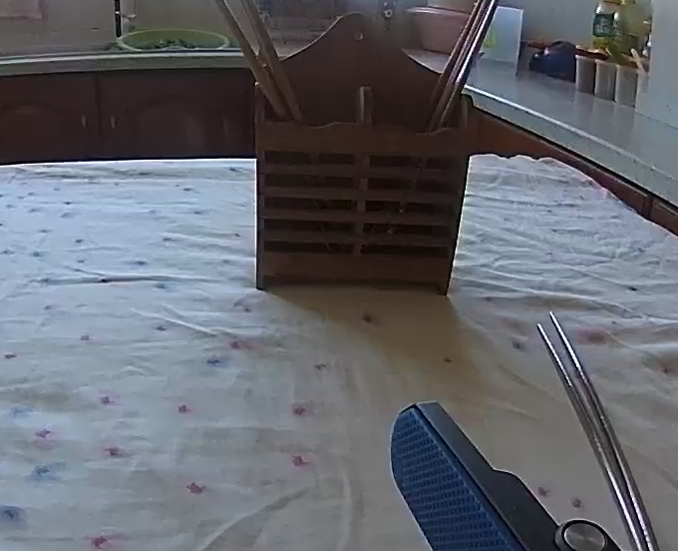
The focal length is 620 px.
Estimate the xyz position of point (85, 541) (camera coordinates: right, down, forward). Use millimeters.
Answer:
(-89, 104, 205)

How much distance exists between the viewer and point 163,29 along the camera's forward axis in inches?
68.07

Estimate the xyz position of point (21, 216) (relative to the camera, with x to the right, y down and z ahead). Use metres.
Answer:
(-0.283, -0.053, 0.499)

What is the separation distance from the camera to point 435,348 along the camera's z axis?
371 millimetres

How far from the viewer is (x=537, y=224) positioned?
1.944 ft

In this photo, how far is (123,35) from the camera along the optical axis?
1529 mm

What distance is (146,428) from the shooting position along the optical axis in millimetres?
273

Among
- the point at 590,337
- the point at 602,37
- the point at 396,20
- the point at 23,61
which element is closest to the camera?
the point at 590,337

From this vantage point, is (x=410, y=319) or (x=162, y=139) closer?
(x=410, y=319)

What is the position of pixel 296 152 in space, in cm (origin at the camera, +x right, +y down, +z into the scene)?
(-2.6, -7.8, 38.9)

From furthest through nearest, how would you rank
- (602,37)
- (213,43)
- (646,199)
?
1. (213,43)
2. (602,37)
3. (646,199)

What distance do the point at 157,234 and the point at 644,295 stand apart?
1.353 feet

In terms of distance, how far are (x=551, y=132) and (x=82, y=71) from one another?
40.22 inches

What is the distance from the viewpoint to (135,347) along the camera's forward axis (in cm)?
33.3

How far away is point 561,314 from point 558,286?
4.5 centimetres

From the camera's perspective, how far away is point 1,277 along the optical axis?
0.386 m

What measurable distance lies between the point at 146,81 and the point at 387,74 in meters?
1.047

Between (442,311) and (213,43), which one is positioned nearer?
(442,311)

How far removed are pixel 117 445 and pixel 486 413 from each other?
0.187 meters

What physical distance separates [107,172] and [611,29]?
4.021ft

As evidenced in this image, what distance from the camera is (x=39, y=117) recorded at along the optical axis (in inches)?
50.28

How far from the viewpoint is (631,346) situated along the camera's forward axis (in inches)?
15.48

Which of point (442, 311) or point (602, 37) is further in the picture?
point (602, 37)
